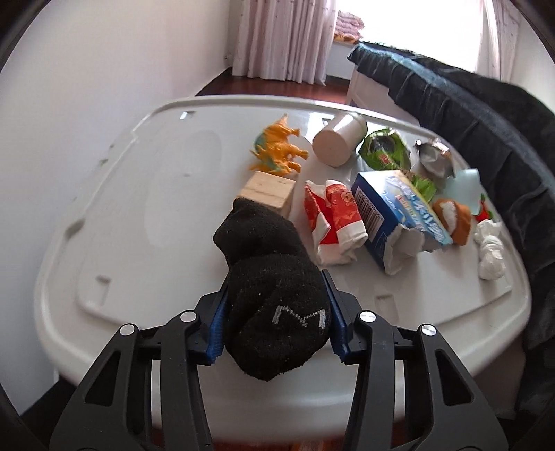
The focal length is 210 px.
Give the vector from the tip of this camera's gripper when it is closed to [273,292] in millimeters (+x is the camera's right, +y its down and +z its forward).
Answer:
(-2, -7, -47)

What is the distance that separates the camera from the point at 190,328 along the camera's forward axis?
0.069 meters

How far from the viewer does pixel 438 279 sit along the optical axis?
156 millimetres

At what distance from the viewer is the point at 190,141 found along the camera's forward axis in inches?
9.59

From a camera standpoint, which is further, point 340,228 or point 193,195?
point 193,195

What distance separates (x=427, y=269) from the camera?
163 mm

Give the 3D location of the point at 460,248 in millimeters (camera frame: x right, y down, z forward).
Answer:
(212, 28, 181)

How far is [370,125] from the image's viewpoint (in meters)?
0.327

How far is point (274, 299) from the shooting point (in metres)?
0.082

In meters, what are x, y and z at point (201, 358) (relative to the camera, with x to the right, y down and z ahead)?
(-0.027, 0.046, 0.060)

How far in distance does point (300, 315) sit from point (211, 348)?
3.7cm

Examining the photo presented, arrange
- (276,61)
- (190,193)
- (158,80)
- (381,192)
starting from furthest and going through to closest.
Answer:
(276,61) > (158,80) > (190,193) > (381,192)

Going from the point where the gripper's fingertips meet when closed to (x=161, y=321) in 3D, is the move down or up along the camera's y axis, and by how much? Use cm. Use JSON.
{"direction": "down", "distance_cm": 3.0}

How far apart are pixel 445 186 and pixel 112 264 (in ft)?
1.265

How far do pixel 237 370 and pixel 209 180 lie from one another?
0.171m

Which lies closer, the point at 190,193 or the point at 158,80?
the point at 190,193

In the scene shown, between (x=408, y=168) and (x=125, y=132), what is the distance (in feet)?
1.336

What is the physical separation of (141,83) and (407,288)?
886mm

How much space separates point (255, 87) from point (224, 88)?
24.2 cm

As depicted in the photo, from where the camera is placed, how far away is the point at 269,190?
156 millimetres

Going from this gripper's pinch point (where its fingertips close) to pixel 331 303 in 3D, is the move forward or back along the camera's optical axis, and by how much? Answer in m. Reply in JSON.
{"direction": "back", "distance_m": 0.041}

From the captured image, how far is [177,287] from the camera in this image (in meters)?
0.134

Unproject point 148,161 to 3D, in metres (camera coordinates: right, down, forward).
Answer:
(-0.157, -0.077, 0.214)

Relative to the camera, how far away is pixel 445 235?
13.0cm

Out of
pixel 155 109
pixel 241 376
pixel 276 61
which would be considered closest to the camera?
pixel 241 376

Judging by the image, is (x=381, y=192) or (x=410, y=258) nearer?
(x=381, y=192)

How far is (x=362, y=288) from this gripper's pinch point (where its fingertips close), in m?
0.067
